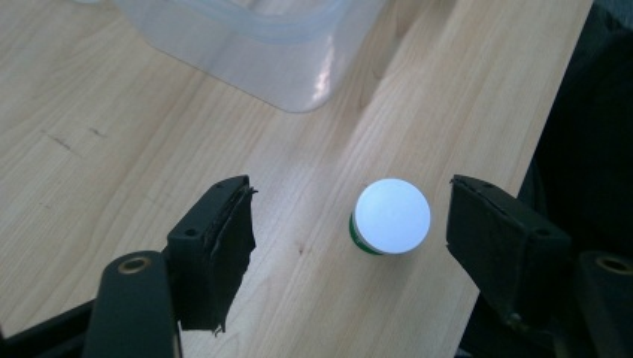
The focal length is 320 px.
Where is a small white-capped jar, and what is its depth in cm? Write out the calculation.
Position in the image: (388, 218)
Endpoints: (351, 216), (430, 216)
Span in the image = 430 - 351 = 79 px
Physical span ≈ 4.2 cm
Depth = focal length × physical span / span in the image = 320 × 4.2 / 79 = 17.0 cm
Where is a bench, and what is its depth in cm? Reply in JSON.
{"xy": [96, 112], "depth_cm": 25.0}
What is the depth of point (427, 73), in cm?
24.9
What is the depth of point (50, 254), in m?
0.223
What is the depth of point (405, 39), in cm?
25.7
